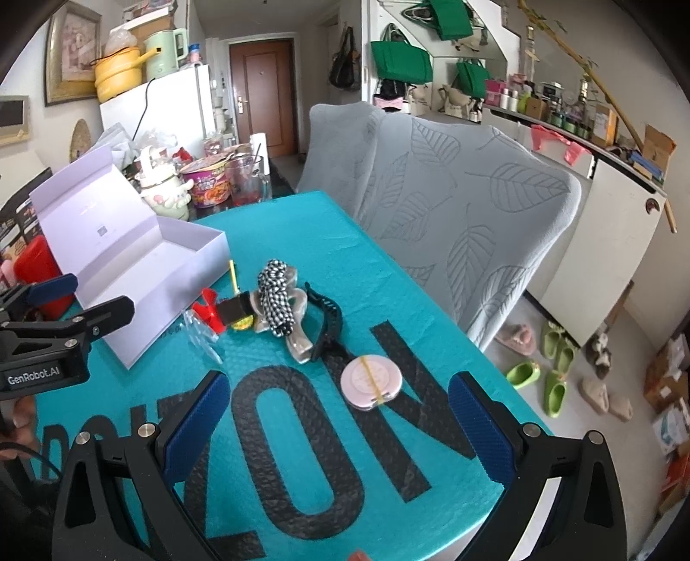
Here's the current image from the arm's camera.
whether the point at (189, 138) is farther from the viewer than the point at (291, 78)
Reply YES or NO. NO.
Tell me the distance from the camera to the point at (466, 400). 3.4 inches.
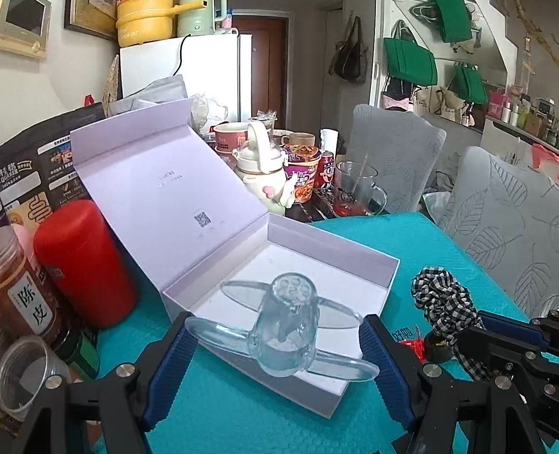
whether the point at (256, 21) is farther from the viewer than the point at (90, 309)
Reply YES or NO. YES.
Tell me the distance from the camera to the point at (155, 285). 10.9 inches.
